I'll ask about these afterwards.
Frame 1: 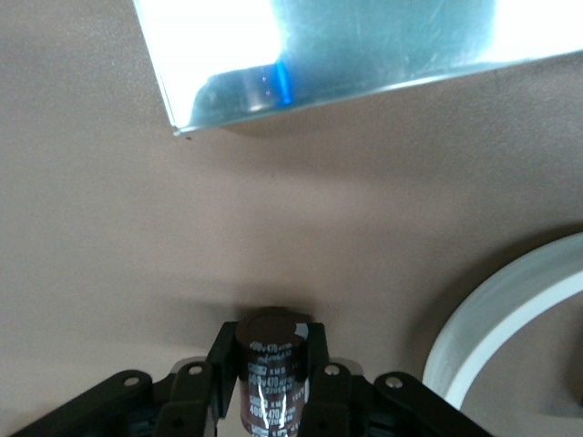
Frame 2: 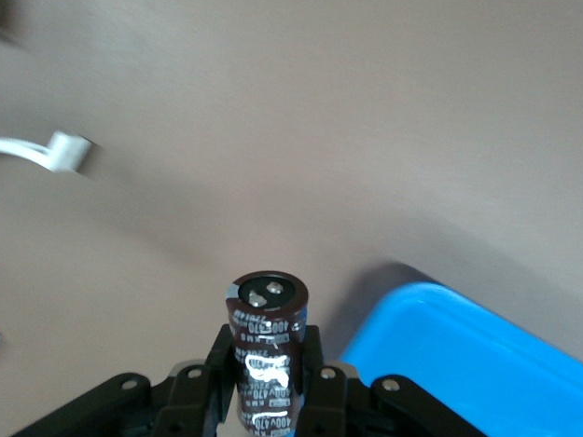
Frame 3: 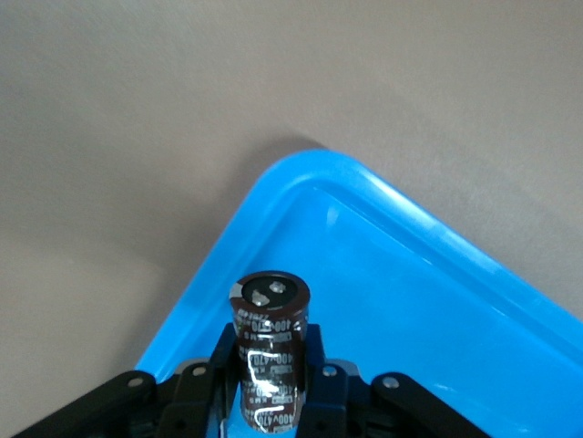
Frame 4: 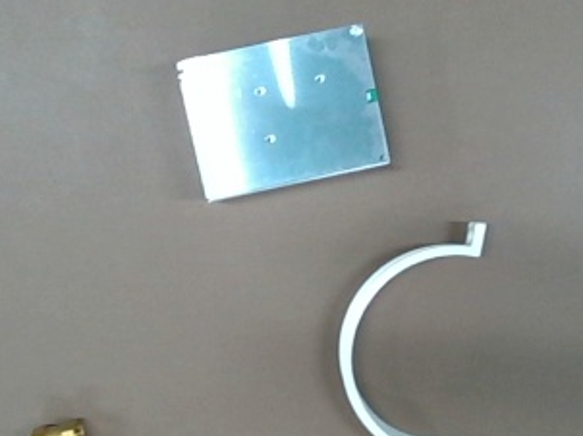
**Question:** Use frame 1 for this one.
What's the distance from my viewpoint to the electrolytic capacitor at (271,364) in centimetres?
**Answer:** ~13 centimeters.

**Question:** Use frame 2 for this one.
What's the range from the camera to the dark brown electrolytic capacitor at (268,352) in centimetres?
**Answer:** ~12 centimeters.

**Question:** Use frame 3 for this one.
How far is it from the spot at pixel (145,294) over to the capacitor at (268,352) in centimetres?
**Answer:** ~13 centimeters.

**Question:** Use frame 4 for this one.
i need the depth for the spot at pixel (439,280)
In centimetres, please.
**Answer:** ~57 centimeters.

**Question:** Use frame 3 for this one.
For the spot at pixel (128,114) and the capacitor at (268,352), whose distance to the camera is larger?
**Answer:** The spot at pixel (128,114).

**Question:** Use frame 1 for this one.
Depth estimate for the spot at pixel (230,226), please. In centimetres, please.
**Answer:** ~15 centimeters.

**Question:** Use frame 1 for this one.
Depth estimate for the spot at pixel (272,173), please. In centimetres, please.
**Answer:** ~14 centimeters.

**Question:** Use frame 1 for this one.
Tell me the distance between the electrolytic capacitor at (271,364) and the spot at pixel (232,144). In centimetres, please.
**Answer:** ~8 centimeters.

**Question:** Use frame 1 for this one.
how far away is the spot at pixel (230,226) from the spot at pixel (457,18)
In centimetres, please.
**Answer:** ~10 centimeters.

